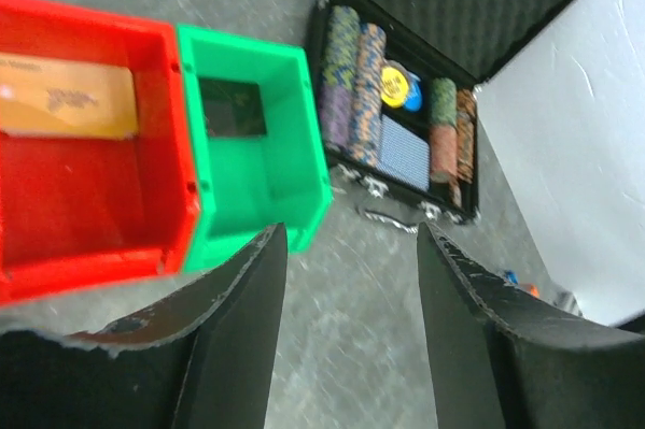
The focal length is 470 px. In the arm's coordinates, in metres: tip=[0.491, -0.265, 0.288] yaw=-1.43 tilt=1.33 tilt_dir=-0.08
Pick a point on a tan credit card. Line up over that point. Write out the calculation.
Tan credit card: at (62, 98)
Spot straight below the gripper: (115, 299)
Offset right in the picture ≈ -0.065 m
Offset up in the picture ≈ 0.135 m
Picture right, in the arm's axes = (cos(yaw), sin(yaw)) = (cos(-1.43), sin(-1.43)) = (0.140, -0.990)
Picture up, in the arm's axes = (-sin(yaw), cos(yaw)) = (0.990, 0.140)
Move = offset right × picture right + offset up × picture up = -0.065 × (0.140, -0.990) + 0.135 × (0.990, 0.140) = (0.125, 0.083) m
Target = tip + move = (0.491, -0.265) + (0.125, 0.083) = (0.616, -0.182) m
Distance to move = √(0.125² + 0.083²) = 0.150 m
Lined up before the move (within 0.02 m)? 0.150 ≥ 0.02, so no
